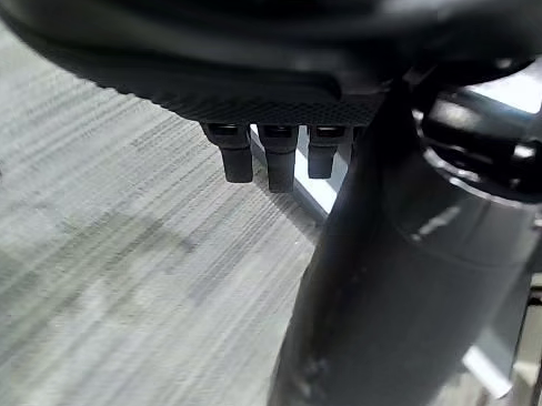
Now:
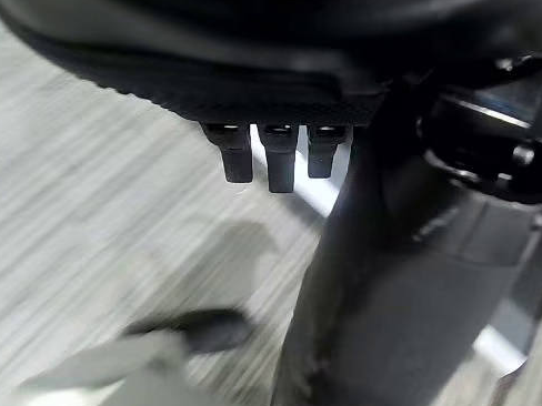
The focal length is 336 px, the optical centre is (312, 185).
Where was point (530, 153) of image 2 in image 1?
on the gripper
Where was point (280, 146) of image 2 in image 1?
on the gripper
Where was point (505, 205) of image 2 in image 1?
on the gripper
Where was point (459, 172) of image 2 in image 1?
on the gripper
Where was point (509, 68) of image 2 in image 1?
on the gripper
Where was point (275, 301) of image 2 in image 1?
hidden
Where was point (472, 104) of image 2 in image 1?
on the gripper
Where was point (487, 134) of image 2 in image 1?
on the gripper
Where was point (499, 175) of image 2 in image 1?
on the gripper
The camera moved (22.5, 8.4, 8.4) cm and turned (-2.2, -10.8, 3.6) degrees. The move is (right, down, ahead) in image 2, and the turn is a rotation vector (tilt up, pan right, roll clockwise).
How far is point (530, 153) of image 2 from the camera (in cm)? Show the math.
Same point in image 1: it moves with the camera, so can't triangulate
Depth by eye ≈ 6.8 cm
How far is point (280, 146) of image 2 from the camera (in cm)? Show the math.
Same point in image 1: it moves with the camera, so can't triangulate
Depth by eye ≈ 14.8 cm
